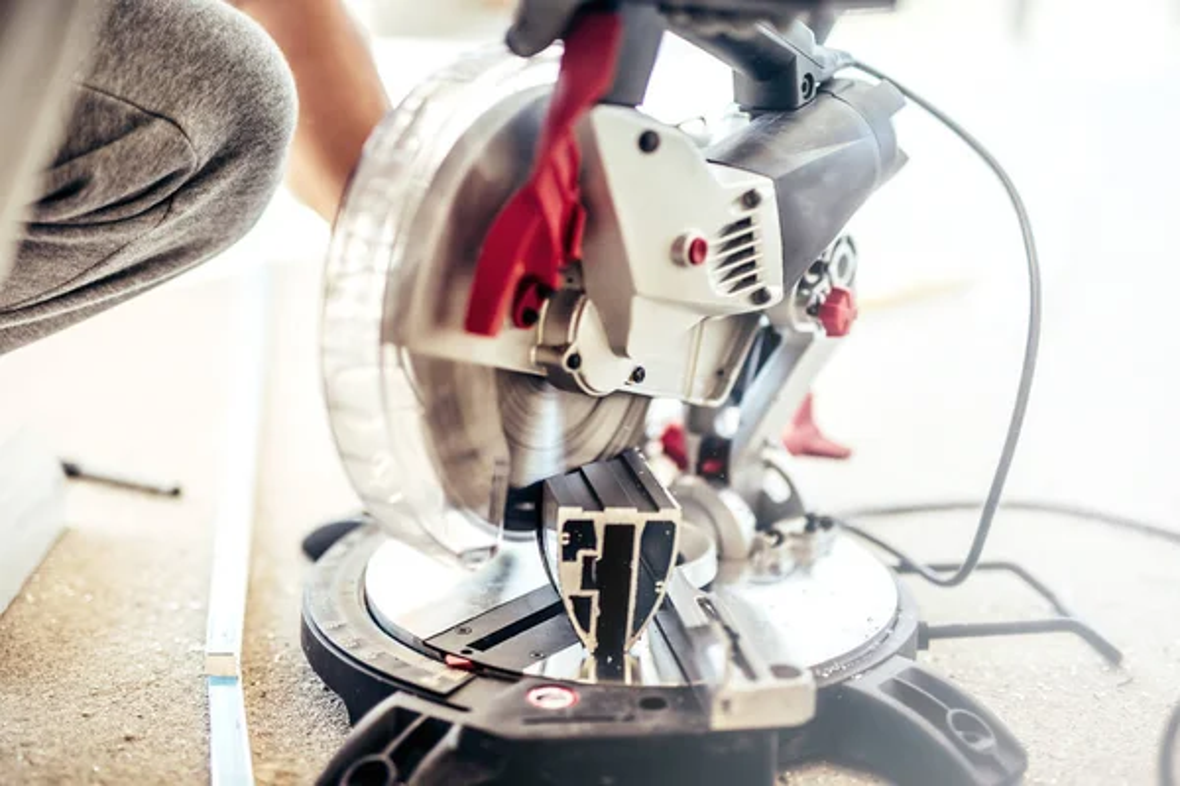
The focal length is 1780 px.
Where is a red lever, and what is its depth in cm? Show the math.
Position in the image: (545, 193)
Edge pixels: (494, 335), (608, 16)
Size in pixels = √((608 - 494)² + (335 - 16)²) = 339 px
Real size ≈ 18.0 cm
Distance from the camera = focal length × real size / size in pixels = 1780 × 18.0 / 339 = 94.5 cm
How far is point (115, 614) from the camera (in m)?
1.277
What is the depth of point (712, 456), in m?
1.228
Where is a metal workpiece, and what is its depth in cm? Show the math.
Position in the image: (610, 551)
Edge pixels: (610, 460), (612, 669)
Size in pixels = √((612 - 610)² + (669 - 460)²) = 209 px
Real size ≈ 12.0 cm
Distance from the camera = focal length × real size / size in pixels = 1780 × 12.0 / 209 = 102.2 cm
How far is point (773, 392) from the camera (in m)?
1.212
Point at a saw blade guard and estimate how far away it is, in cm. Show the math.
Position in the image: (364, 307)
Edge pixels: (412, 543), (423, 83)
Size in pixels = √((423 - 412)² + (543 - 83)²) = 460 px
Real size ≈ 24.9 cm
Distance from the camera = focal length × real size / size in pixels = 1780 × 24.9 / 460 = 96.4 cm
